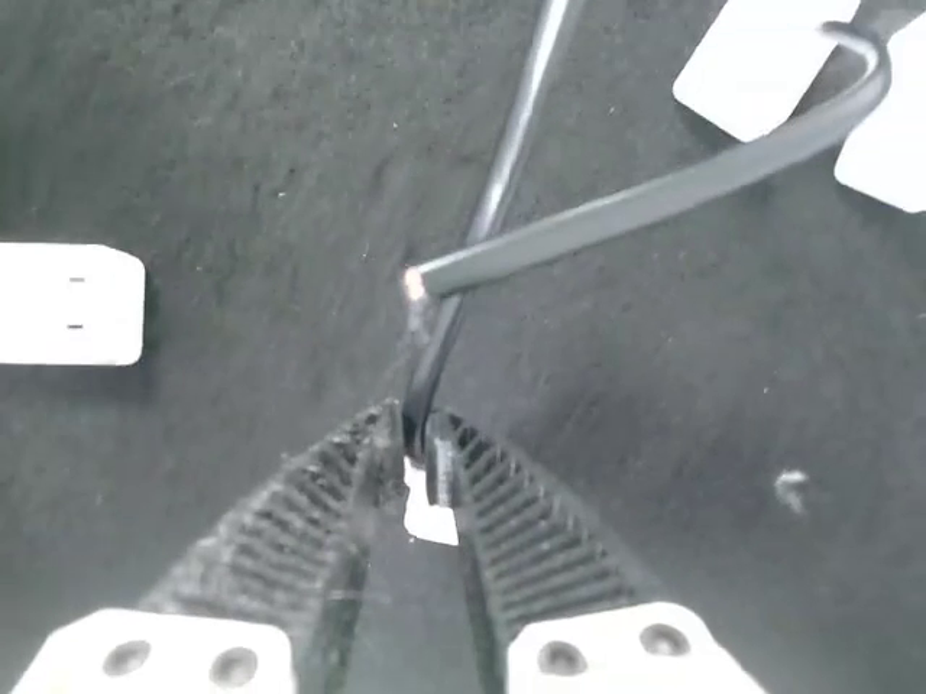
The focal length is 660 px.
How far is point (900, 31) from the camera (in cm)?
18.7
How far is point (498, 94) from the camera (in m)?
0.186
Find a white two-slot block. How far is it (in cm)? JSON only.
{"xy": [65, 302], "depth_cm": 16.6}
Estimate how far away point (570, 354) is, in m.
0.185
